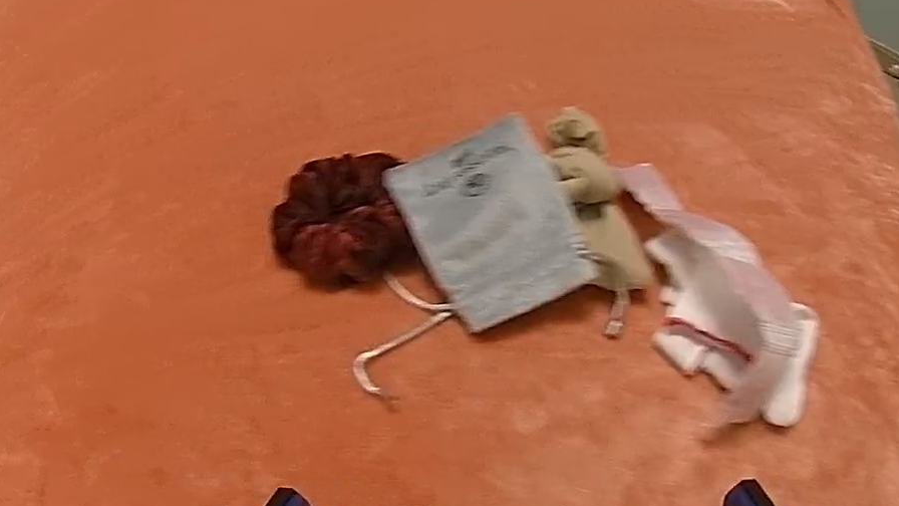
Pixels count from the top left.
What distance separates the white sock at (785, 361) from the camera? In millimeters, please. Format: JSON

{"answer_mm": 285}

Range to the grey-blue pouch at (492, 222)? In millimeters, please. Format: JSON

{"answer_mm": 300}

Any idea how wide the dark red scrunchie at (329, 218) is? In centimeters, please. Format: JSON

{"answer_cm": 6.5}

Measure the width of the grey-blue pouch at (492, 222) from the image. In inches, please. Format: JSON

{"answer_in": 3.0}

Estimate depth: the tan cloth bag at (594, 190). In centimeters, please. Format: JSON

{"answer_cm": 32.3}

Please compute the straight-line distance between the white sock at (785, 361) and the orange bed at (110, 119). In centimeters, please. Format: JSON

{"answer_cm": 43.5}

